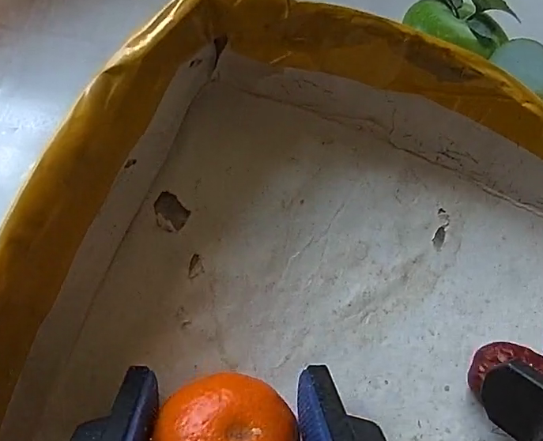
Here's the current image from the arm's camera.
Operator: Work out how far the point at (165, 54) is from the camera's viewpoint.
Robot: 11.8 cm
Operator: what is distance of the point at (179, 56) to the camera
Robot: 12.6 cm
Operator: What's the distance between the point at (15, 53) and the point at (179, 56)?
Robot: 8.4 cm
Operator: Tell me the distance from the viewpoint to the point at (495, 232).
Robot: 15.6 cm
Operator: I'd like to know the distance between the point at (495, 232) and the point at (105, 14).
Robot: 16.2 cm
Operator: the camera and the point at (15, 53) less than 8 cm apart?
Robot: nope
